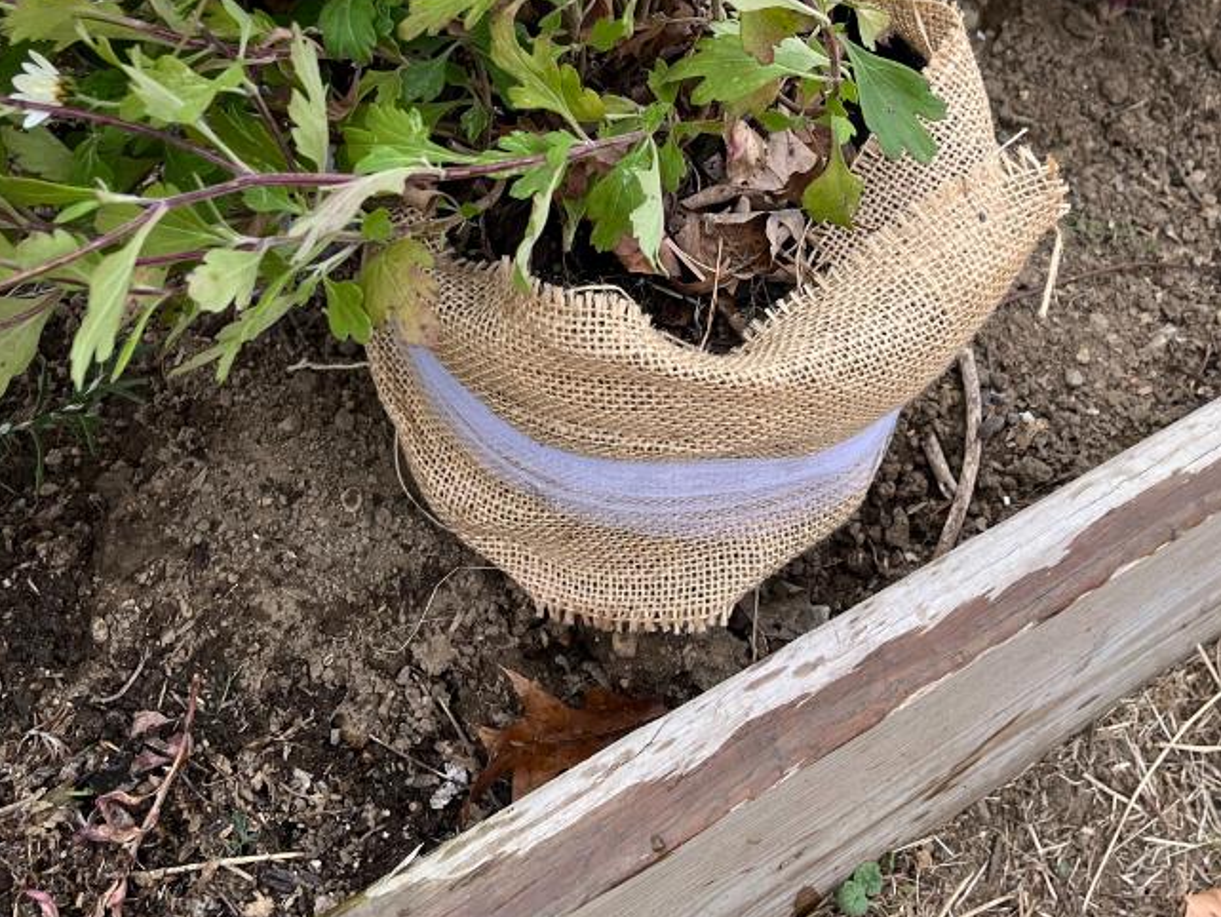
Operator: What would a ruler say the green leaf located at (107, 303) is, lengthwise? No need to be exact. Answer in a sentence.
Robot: My estimate is 40 millimetres.
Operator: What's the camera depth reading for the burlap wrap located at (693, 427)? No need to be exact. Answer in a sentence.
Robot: The camera is 675 millimetres from the burlap wrap located at (693, 427).
